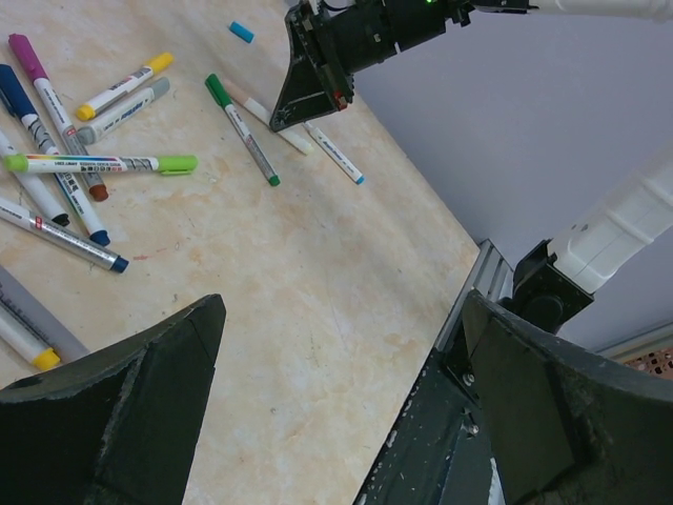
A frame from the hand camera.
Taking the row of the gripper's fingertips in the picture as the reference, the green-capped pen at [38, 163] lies above it.
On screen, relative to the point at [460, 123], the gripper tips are lower.
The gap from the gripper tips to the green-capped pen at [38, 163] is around 207 mm.
